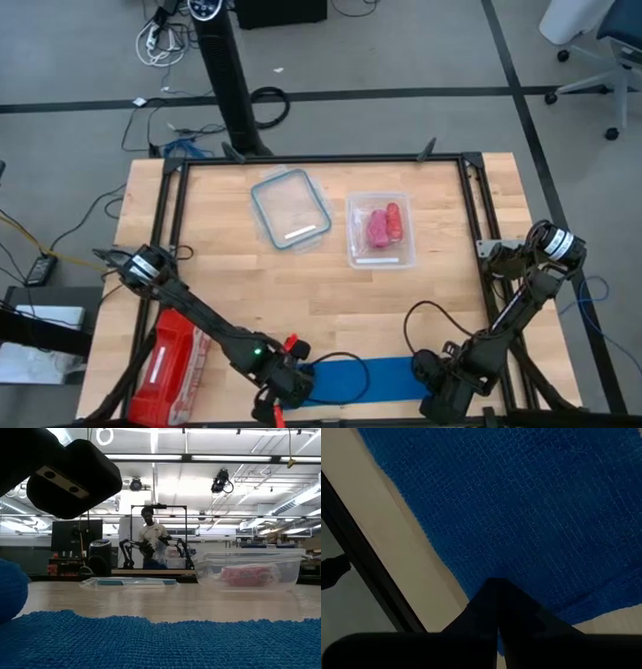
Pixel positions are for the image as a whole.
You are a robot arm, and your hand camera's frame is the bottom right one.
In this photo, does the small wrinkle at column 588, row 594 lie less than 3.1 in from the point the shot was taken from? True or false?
False

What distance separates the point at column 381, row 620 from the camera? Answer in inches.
About 44.2 in

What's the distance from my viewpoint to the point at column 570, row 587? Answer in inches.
About 4.1 in

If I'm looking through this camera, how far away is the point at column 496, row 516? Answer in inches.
About 4.1 in

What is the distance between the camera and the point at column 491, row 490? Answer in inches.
About 4.0 in

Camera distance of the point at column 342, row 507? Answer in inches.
About 4.9 in

